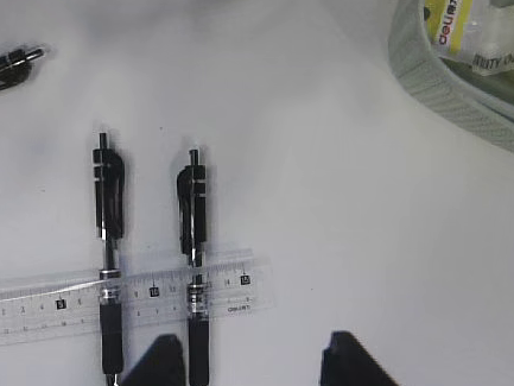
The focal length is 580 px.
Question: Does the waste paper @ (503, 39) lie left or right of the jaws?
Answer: Hmm, right.

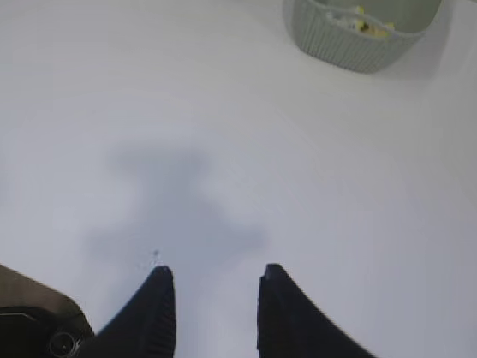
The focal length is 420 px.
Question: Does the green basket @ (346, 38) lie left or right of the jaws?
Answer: Hmm, right.

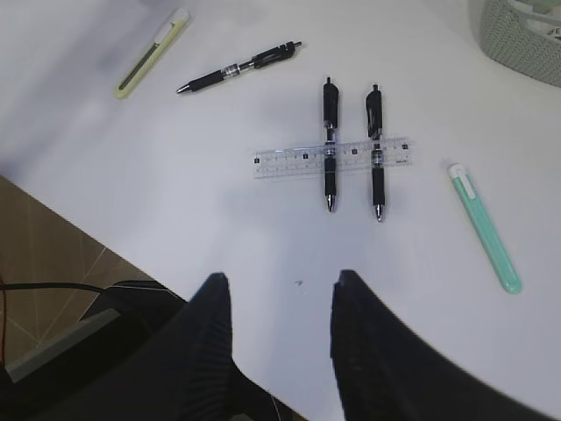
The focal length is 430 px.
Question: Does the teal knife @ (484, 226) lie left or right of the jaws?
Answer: Hmm, right.

